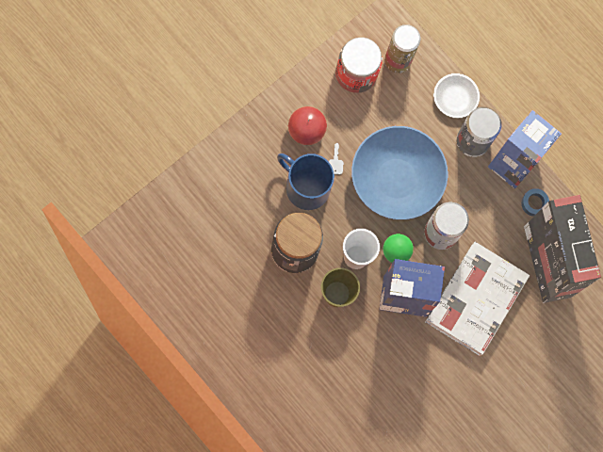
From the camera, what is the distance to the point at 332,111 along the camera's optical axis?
108.66 inches

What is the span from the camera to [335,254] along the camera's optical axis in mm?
2700

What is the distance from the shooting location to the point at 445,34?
379.3cm

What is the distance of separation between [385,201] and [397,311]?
0.21 meters

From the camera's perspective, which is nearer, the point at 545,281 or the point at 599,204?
the point at 545,281

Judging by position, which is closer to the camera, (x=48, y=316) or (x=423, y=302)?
(x=423, y=302)

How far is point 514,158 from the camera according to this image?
2617 mm

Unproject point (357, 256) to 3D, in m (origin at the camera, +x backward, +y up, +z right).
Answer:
(-2.698, -0.058, 0.106)

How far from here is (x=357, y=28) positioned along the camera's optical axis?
9.184ft

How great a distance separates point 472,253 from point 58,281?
130.2cm

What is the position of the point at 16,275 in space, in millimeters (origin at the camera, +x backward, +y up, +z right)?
(-3588, -124, -716)

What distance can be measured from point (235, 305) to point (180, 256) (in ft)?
0.45

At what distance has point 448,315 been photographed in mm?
2658

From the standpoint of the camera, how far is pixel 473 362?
2.67 m

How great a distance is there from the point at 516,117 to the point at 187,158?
4.283ft

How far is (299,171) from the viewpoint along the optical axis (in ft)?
8.95

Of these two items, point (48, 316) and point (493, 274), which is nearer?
point (493, 274)
